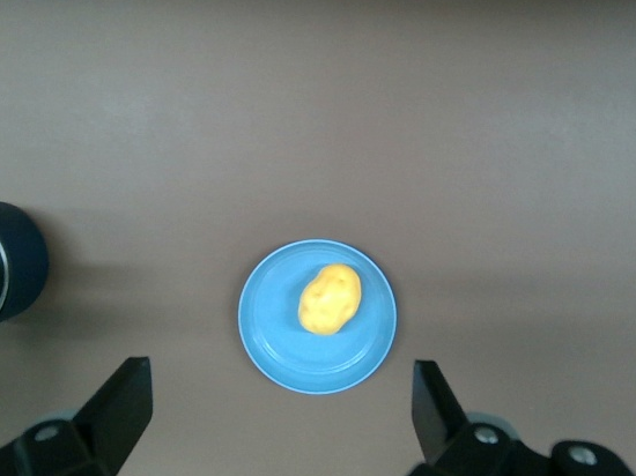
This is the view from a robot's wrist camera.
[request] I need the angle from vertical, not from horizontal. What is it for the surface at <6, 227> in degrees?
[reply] approx. 2°
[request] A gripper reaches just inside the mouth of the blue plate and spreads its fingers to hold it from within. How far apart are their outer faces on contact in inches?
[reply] approx. 7.1 inches
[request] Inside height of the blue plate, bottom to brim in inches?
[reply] approx. 0.6 inches
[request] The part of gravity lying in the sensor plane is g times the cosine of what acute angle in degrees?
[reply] approx. 82°
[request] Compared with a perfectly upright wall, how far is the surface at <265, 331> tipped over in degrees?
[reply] approx. 80°
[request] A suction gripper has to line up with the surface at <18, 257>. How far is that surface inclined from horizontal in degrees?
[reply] approx. 85°
